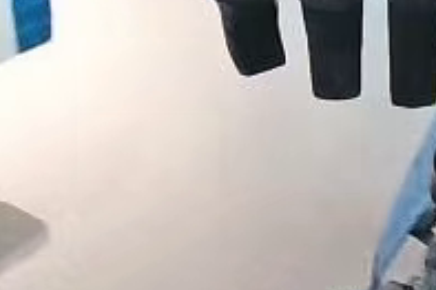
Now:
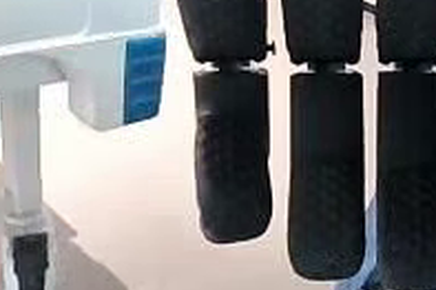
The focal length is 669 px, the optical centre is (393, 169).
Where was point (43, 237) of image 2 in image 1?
out of view
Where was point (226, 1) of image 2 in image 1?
on the gripper
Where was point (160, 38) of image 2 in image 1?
out of view
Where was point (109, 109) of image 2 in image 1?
out of view
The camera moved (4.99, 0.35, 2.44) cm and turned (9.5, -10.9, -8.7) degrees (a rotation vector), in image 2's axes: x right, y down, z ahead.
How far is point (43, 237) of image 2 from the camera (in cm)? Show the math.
Same point in image 1: out of view, so can't triangulate
Estimated depth ≈ 66.4 cm
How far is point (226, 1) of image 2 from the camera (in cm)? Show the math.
Same point in image 1: it moves with the camera, so can't triangulate
Estimated depth ≈ 11.6 cm
